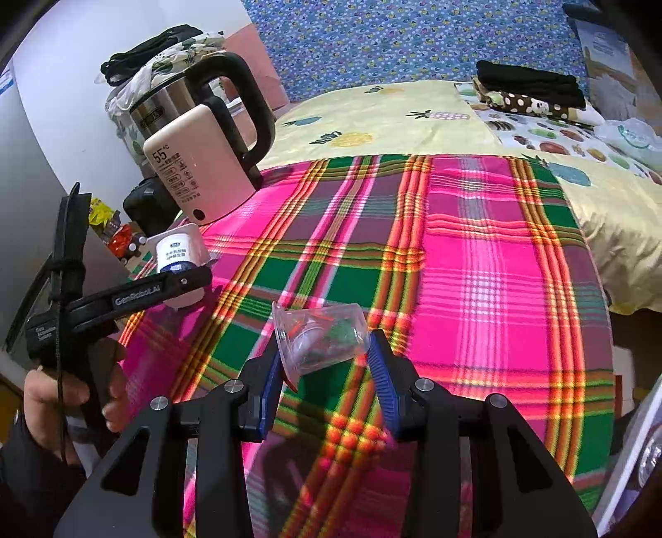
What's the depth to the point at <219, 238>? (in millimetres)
about 297 millimeters
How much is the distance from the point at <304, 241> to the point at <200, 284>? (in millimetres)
about 103 millimeters
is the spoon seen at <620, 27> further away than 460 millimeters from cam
can't see any spoon
